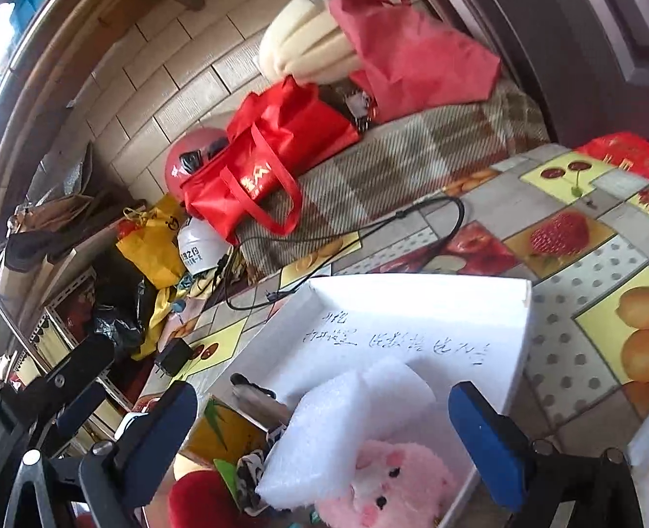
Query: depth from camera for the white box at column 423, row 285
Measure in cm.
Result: 23.3
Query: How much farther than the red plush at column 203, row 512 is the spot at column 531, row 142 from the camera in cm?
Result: 34.1
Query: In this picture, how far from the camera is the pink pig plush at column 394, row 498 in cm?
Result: 10.1
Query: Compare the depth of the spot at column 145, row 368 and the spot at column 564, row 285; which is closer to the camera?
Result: spot at column 564, row 285
